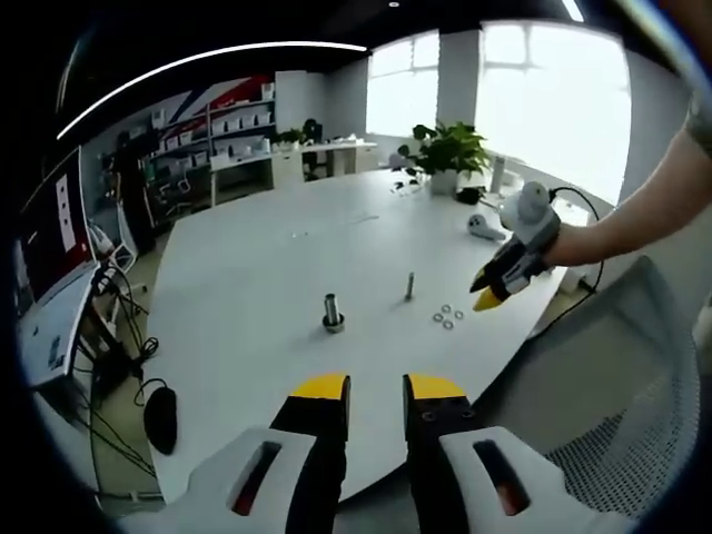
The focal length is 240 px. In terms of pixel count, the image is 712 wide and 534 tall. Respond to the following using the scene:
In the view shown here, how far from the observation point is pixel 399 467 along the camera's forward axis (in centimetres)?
19.8

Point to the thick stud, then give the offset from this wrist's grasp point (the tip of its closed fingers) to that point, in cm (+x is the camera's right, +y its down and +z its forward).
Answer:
[332, 312], offset (-5.8, 1.0, 21.6)

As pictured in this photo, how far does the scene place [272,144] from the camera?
277.6 cm

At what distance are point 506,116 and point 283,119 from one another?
4380 mm

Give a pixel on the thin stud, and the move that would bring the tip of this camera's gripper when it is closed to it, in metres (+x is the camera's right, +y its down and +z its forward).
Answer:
(409,286), offset (0.067, -0.024, 0.281)

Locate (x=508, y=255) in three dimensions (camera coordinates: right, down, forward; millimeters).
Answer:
(198, -23, 303)

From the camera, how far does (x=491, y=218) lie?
0.79 meters

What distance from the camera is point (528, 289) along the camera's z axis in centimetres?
45.0

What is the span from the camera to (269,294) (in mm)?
428

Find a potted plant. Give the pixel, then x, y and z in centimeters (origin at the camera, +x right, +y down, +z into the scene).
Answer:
(445, 150), at (30.5, -50.7, 86.7)

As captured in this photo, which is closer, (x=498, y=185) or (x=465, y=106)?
(x=498, y=185)

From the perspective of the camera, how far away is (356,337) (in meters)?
0.35

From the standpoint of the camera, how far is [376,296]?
1.416 feet

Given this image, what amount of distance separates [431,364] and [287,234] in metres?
0.52

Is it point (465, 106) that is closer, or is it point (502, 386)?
point (502, 386)

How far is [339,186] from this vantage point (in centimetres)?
106.0

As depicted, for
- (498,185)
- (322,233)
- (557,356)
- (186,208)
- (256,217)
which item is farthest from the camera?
(186,208)

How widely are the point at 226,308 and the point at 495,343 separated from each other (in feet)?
1.61

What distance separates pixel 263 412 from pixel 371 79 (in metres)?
4.73

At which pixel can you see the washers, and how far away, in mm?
(447, 325), 373 mm

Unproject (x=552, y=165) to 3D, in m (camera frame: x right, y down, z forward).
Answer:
(1.811, -1.070, 1.683)
